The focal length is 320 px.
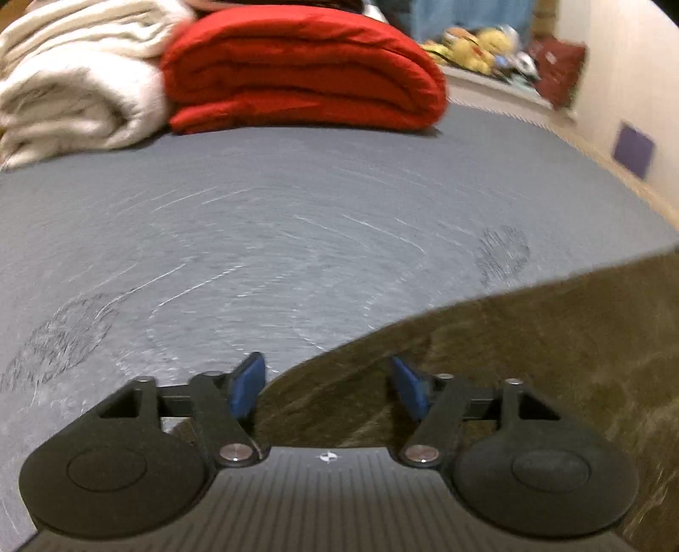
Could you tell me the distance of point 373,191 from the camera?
15.43 inches

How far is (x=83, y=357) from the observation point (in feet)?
0.591

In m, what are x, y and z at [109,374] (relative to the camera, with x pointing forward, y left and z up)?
(0.176, 0.160, -0.064)

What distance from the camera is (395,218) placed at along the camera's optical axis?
34.8cm

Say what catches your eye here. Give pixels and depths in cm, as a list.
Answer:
- red quilt (306, 72): 50.3 cm

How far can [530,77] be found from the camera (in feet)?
3.527

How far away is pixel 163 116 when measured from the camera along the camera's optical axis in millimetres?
510

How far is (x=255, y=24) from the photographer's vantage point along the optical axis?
405mm

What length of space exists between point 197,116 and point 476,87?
1097 mm

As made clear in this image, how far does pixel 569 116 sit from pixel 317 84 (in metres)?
1.374

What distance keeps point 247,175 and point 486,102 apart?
1178 mm

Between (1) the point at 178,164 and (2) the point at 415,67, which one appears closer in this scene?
(1) the point at 178,164

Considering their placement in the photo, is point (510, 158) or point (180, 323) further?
point (510, 158)

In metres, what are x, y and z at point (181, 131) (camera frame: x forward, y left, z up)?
(0.540, 0.316, 0.314)

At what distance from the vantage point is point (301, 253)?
288 millimetres

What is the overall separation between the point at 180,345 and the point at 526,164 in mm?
743

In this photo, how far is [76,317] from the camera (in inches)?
8.07

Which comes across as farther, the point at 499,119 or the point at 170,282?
the point at 499,119
